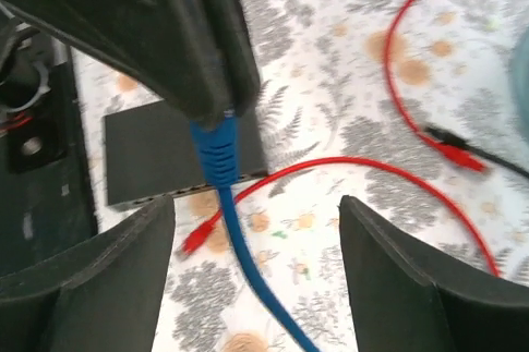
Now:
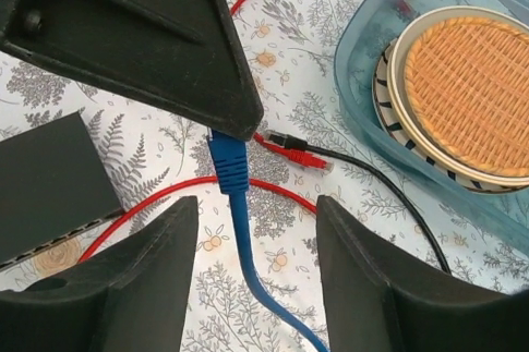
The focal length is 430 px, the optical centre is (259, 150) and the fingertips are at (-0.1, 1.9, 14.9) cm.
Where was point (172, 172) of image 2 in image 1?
[320, 147]
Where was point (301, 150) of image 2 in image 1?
[458, 149]
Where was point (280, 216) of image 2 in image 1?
[420, 213]
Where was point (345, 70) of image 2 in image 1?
[526, 65]
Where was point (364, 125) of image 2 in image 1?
out of view
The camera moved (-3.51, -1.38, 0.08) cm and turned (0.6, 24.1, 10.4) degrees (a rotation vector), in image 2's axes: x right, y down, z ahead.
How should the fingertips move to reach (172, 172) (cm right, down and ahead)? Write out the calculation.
In image 1: (320, 147)
Lens distortion: small
With the camera's turn undone = (320, 147) rotated by (-0.6, -24.1, -10.4) degrees = (135, 157)
Parallax in x = 135 − 172 = -37 px
Pixels from centre = 135 − 259 = -124 px
Depth = (focal length × move right − pixels from centre × move ahead) / parallax = (430 × (-3.51) − (-124) × 0.08) / (-37) = (-1509.3 − (-9.92)) / (-37) = -1499.38 / (-37) = 40.5 cm
Right of the camera = (x − centre x) × depth / focal length = (172 − 259) × 40.5 / 430 = -8.2 cm
Down from the camera = (y − centre y) × depth / focal length = (172 − 150) × 40.5 / 430 = 2.1 cm
From the fingertips = (right, down, depth) − fingertips = (-8.2, 2.1, 40.5) − (-0.1, 1.9, 14.9) = (-8.1, 0.2, 25.6) cm
Between the fingers? no
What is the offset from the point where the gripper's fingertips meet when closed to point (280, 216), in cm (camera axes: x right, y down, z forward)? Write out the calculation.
In image 1: (420, 213)
Lens distortion: small
With the camera's turn undone = (420, 213) rotated by (-0.6, -24.1, -10.4) degrees = (242, 201)
Parallax in x = 242 − 280 = -38 px
Pixels from centre = 242 − 259 = -17 px
Depth = (focal length × move right − pixels from centre × move ahead) / parallax = (430 × (-3.51) − (-17) × 0.08) / (-38) = (-1509.3 − (-1.36)) / (-38) = -1507.94 / (-38) = 39.7 cm
Right of the camera = (x − centre x) × depth / focal length = (280 − 259) × 39.7 / 430 = 1.9 cm
Down from the camera = (y − centre y) × depth / focal length = (216 − 150) × 39.7 / 430 = 6.1 cm
From the fingertips = (right, down, depth) − fingertips = (1.9, 6.1, 39.7) − (-0.1, 1.9, 14.9) = (2.0, 4.2, 24.8) cm
Between the fingers? no
